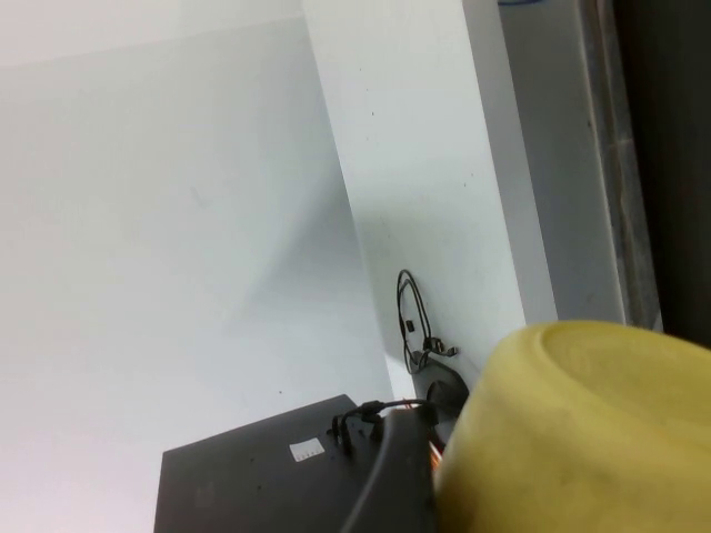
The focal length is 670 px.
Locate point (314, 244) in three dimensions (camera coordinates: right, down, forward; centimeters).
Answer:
(-6.1, -5.8, 129.6)

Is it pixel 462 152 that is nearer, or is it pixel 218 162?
pixel 462 152

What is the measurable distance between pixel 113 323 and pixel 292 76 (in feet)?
1.827

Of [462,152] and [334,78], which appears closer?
[462,152]

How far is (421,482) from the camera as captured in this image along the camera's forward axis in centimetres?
8.8

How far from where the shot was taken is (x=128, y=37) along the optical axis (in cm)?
115.7

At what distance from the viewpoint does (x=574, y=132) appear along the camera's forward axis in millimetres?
1479

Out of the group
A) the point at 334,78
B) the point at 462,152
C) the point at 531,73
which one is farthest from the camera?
the point at 531,73

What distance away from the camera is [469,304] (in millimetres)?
782

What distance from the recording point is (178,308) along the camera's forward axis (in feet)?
4.030

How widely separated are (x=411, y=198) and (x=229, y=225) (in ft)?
1.569

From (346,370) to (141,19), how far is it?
74.3 cm

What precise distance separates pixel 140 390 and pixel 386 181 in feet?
2.000

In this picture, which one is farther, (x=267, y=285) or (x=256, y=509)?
(x=267, y=285)

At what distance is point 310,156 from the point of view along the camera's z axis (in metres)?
1.278

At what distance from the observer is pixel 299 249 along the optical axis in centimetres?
128.8

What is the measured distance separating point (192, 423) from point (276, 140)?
0.553m

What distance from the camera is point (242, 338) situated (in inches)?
50.04

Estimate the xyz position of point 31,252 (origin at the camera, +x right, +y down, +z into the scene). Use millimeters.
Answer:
(-531, -37, 1142)

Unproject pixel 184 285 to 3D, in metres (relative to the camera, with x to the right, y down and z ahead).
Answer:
(-0.295, 0.021, 1.228)

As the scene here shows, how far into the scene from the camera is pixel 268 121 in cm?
124.8

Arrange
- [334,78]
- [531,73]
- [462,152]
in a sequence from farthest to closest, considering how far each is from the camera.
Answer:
[531,73] > [334,78] > [462,152]

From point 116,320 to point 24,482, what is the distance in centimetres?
31.7
